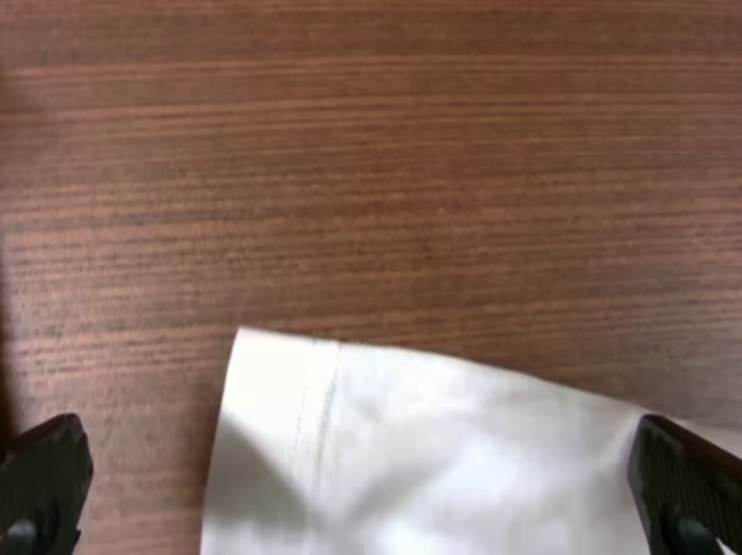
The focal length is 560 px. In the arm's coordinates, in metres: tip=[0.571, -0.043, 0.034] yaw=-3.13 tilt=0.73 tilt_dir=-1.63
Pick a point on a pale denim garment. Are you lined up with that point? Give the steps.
Pale denim garment: pixel (396, 450)
Spot straight below the gripper: (349, 431)
Gap right in the image ≈ 0.012 m
Gap up in the image ≈ -0.004 m
Image right, in the arm's axes = (cos(yaw), sin(yaw)) = (cos(-3.13), sin(-3.13)) = (-1.000, -0.012)
Image up, in the arm's axes = (-sin(yaw), cos(yaw)) = (0.012, -1.000)
Move = gap right × image right + gap up × image up = 0.012 × (-1.000, -0.012) + (-0.004) × (0.012, -1.000) = (-0.012, 0.004) m
Target = tip + move = (0.571, -0.043) + (-0.012, 0.004) = (0.559, -0.039) m
Distance to move = √((-0.012)² + 0.004²) = 0.013 m
Lined up (within 0.02 m)? 0.013 < 0.02, so yes
